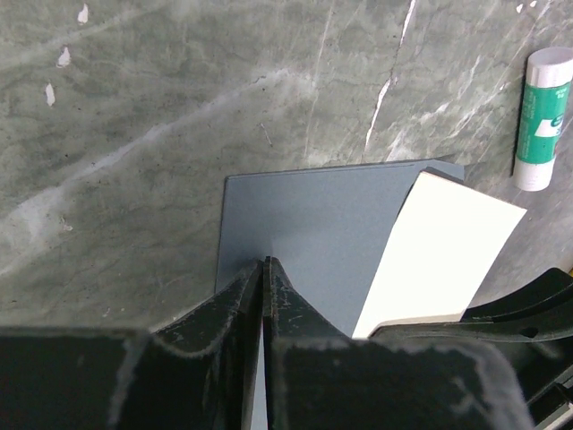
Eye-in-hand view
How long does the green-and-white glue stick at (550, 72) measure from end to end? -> 3.2 inches
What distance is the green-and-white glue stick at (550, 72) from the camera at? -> 7.2 inches
